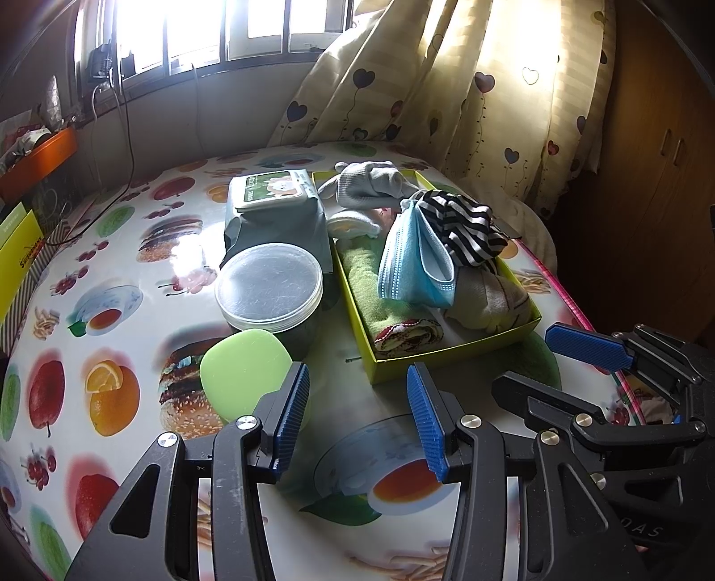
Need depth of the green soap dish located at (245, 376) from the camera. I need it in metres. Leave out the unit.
0.121
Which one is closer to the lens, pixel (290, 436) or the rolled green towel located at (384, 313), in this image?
pixel (290, 436)
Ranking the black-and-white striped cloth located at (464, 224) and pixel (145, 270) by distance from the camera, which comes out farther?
pixel (145, 270)
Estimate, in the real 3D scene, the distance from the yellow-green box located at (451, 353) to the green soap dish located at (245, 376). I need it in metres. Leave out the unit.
0.131
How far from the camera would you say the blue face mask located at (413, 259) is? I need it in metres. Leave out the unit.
0.182
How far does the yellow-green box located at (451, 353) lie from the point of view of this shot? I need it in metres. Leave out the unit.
0.177
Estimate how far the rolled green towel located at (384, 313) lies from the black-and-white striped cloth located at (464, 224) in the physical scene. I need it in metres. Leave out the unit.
0.091
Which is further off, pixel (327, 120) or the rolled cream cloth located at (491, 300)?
pixel (327, 120)
